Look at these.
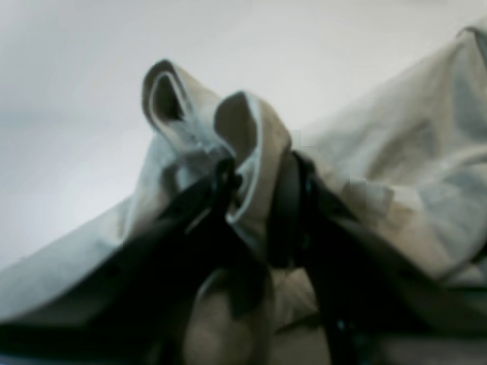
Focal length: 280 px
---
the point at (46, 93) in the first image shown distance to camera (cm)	26
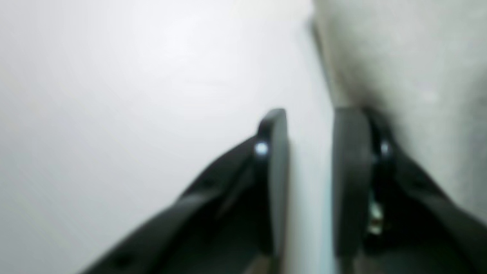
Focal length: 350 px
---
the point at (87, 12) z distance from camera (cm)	13
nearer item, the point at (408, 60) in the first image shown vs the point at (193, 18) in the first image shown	point at (408, 60) in the first image shown
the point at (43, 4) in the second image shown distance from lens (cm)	13
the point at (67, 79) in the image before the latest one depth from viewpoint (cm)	26
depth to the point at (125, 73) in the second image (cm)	13
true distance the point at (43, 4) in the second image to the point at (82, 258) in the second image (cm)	8
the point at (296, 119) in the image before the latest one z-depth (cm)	21
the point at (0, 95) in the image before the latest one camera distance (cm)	27
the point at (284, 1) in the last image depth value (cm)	13
